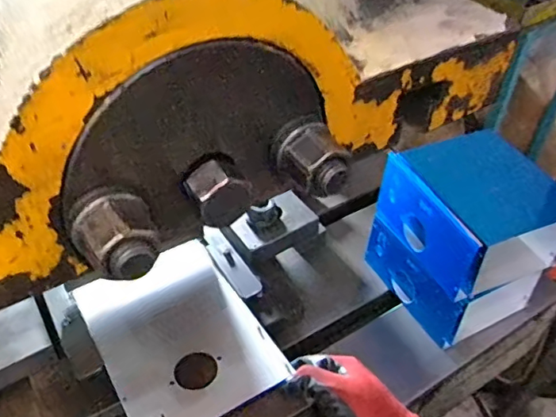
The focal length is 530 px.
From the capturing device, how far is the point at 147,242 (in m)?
0.232

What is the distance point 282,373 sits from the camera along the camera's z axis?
48.3cm

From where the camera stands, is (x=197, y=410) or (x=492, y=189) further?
(x=492, y=189)

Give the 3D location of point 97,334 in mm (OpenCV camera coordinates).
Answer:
(-180, 125, 526)

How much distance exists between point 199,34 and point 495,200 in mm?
469

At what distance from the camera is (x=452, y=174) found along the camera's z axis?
618mm

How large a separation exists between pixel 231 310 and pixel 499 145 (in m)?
0.338

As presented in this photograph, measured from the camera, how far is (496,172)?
0.588 m

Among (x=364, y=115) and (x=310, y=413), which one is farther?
(x=310, y=413)

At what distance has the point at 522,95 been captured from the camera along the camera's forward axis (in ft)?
6.044

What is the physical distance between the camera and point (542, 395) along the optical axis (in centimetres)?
151.0

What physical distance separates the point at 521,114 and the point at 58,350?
5.914ft

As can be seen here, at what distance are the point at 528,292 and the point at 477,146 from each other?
0.182m

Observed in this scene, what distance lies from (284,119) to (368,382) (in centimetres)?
27.2

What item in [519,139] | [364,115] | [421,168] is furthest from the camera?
[519,139]

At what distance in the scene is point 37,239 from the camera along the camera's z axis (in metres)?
0.238

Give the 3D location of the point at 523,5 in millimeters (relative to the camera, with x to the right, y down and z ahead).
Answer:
(585, -484, 1269)

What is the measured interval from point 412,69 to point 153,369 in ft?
1.148

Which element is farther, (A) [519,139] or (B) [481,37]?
(A) [519,139]

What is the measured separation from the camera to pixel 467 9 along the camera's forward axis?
369 mm

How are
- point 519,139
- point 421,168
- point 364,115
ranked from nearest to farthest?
point 364,115 → point 421,168 → point 519,139

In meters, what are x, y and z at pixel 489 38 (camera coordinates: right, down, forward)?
(0.137, -0.110, 0.344)

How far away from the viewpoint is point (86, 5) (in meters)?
0.203
